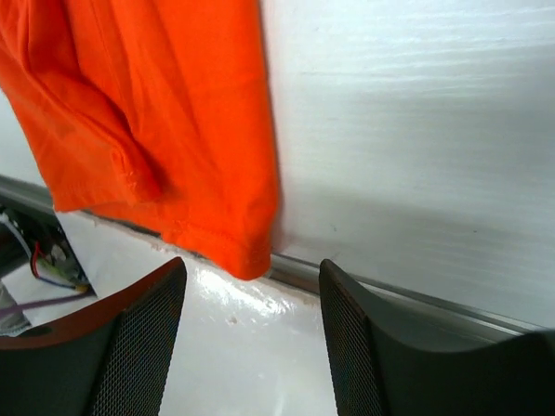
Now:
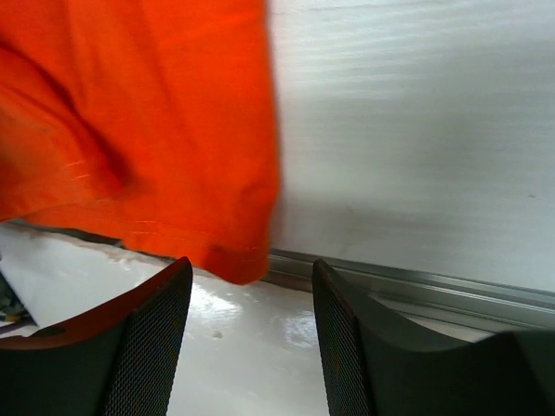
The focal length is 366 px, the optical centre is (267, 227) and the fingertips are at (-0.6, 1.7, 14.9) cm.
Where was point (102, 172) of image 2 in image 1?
[146, 182]
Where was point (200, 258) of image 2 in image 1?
[217, 255]
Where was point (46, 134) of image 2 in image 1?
[108, 150]
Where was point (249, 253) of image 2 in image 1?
[253, 255]
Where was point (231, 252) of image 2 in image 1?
[239, 252]
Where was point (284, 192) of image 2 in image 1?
[283, 208]
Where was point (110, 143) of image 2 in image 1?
[154, 159]
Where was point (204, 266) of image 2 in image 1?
[221, 262]
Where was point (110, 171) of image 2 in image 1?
[152, 181]
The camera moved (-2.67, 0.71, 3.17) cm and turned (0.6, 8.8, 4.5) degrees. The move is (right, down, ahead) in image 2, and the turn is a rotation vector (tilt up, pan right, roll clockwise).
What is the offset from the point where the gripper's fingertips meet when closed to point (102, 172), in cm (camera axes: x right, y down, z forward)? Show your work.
In image 1: (146, 182)
Lens distortion: small
Without the rotation = (146, 182) rotated by (-0.6, -8.8, -4.5) degrees = (77, 196)
Shift in x = 77 − 102 = -25 px
Pixels from centre = 77 − 267 = -190 px
Depth = (focal length × move right − pixels from centre × move ahead) ÷ shift = (366 × (-2.67) − (-190) × 3.17) ÷ (-25) = (-977.22 − (-602.3)) ÷ (-25) = -374.92 ÷ (-25) = 15.0 cm
Right of the camera = (x − centre x) × depth ÷ focal length = (102 − 267) × 15.0 ÷ 366 = -6.8 cm
Down from the camera = (y − centre y) × depth ÷ focal length = (172 − 227) × 15.0 ÷ 366 = -2.3 cm
From the fingertips = (right, down, depth) − fingertips = (-6.8, -2.3, 15.0) − (-0.6, 1.7, 14.9) = (-6.2, -4.0, 0.1) cm
Between the fingers? no
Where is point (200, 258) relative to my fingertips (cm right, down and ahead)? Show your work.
In image 1: (217, 255)
Lens distortion: small
Without the rotation = (217, 255) rotated by (-0.6, -8.8, -4.5) degrees = (161, 266)
Shift in x = 161 − 200 = -39 px
Pixels from centre = 161 − 267 = -106 px
Depth = (focal length × move right − pixels from centre × move ahead) ÷ shift = (366 × (-2.67) − (-106) × 3.17) ÷ (-39) = (-977.22 − (-336.02)) ÷ (-39) = -641.2 ÷ (-39) = 16.4 cm
Right of the camera = (x − centre x) × depth ÷ focal length = (200 − 267) × 16.4 ÷ 366 = -3.0 cm
Down from the camera = (y − centre y) × depth ÷ focal length = (258 − 227) × 16.4 ÷ 366 = 1.4 cm
From the fingertips = (right, down, depth) − fingertips = (-3.0, 1.4, 16.4) − (-0.6, 1.7, 14.9) = (-2.4, -0.3, 1.5) cm
Between the fingers? maybe
